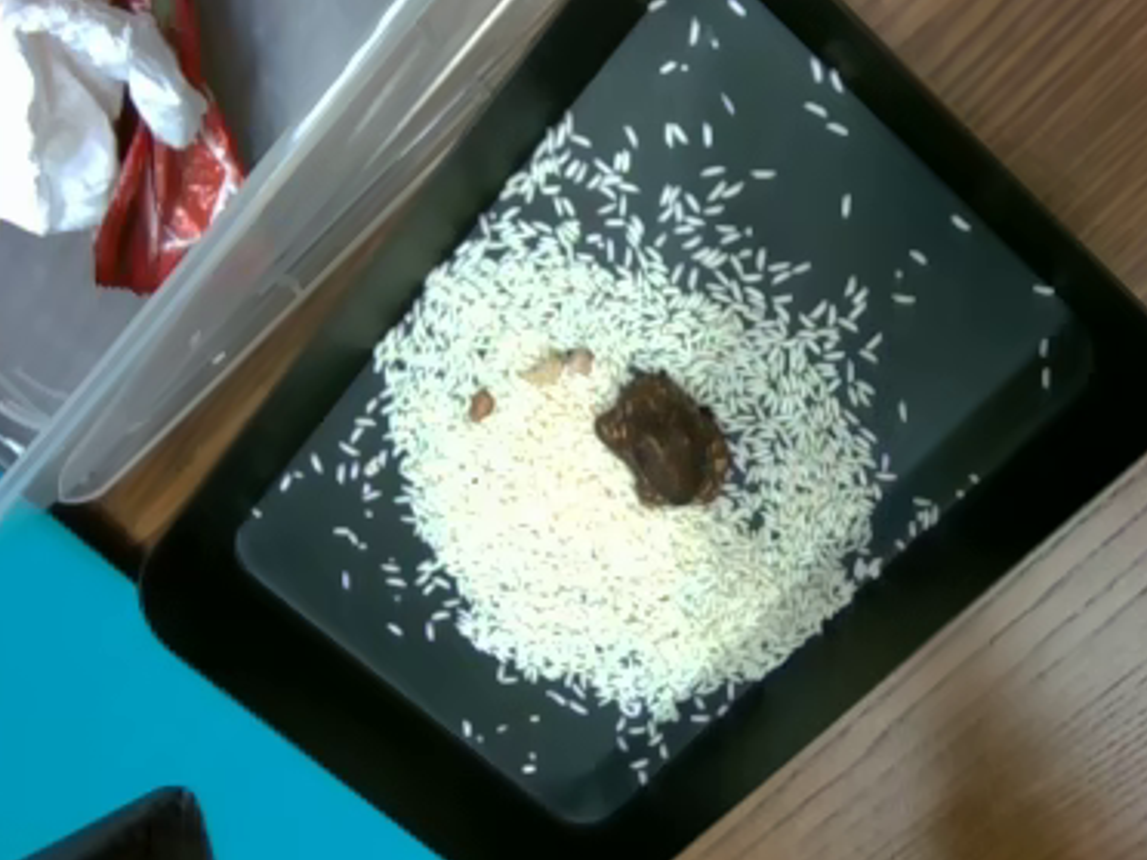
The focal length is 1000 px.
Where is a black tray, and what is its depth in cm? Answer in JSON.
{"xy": [553, 833], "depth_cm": 36.6}
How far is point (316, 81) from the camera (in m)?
0.29
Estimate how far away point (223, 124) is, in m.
0.28
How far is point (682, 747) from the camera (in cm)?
35.5
